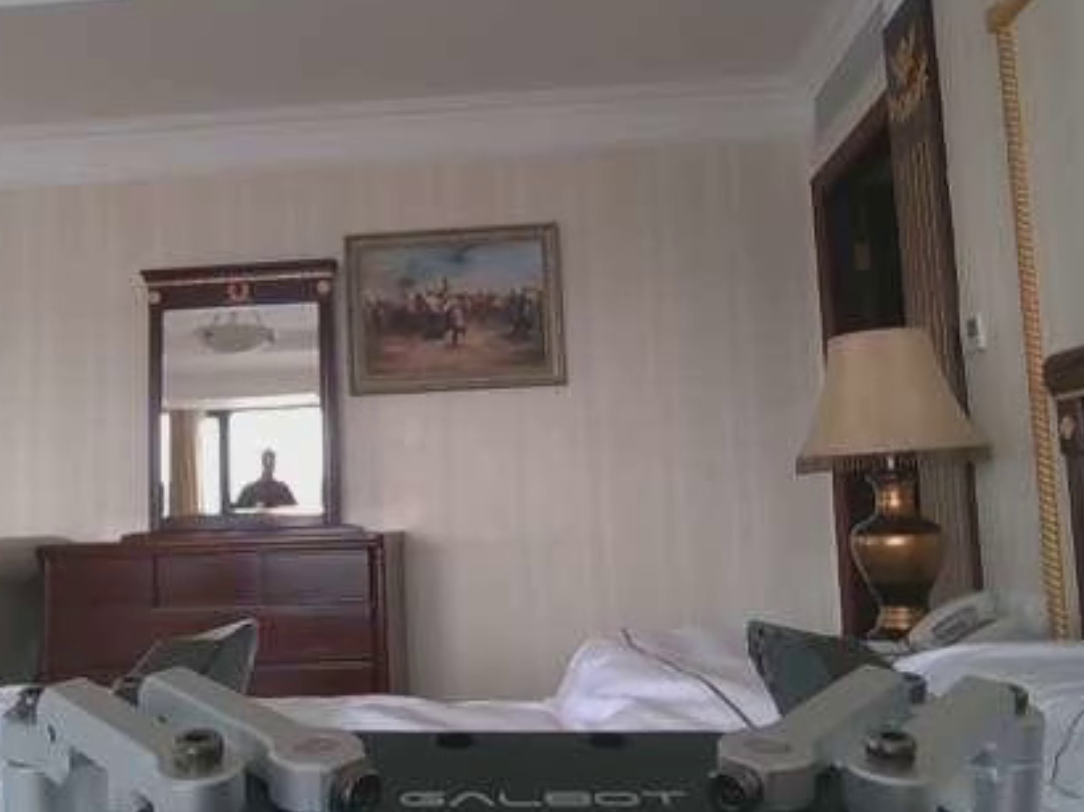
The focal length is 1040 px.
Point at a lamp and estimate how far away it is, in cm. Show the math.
Position in the image: (887, 408)
Endpoints: (837, 336), (940, 568)
Size in pixels = sqrt((940 - 837)^2 + (568 - 336)^2) = 254 px
True size ≈ 58.2 cm
Distance = focal length * true size / size in pixels = 1040 * 58.2 / 254 = 238.3 cm
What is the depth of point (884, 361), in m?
2.385
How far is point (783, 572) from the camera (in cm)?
366.5
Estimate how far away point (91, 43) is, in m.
3.332
